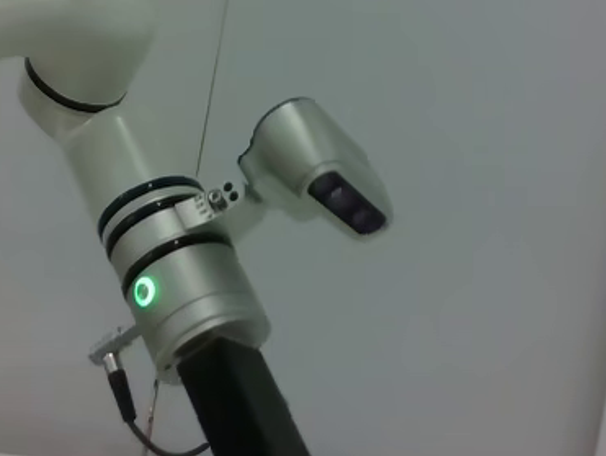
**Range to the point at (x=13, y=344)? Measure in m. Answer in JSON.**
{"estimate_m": 0.749}

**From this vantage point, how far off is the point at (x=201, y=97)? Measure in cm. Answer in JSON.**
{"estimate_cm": 73.8}

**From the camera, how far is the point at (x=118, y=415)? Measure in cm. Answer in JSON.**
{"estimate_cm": 77.2}

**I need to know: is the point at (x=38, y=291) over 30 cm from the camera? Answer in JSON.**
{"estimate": true}

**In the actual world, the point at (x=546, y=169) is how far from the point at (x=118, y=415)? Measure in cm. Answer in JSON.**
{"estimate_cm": 38.8}

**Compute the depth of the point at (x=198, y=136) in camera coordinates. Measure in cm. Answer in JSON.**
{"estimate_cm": 74.3}

